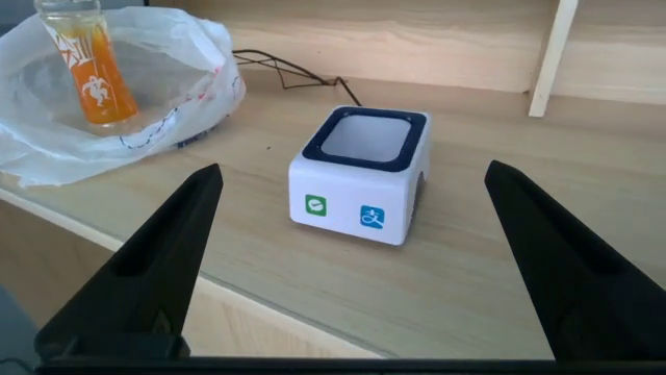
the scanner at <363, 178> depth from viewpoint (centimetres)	24.3
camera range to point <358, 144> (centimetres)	27.8
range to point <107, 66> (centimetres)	46.4
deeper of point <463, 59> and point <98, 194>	point <463, 59>
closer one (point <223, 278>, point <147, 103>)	point <223, 278>
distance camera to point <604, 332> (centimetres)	6.8
